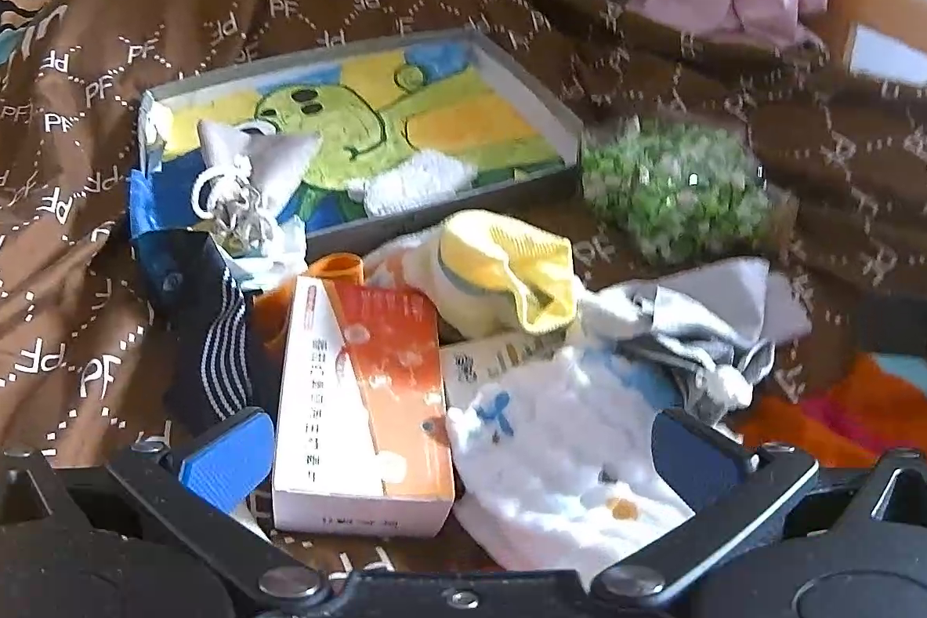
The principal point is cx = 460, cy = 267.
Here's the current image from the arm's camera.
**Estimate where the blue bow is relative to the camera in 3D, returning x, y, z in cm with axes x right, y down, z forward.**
(1.5, 6.5, 26.4)

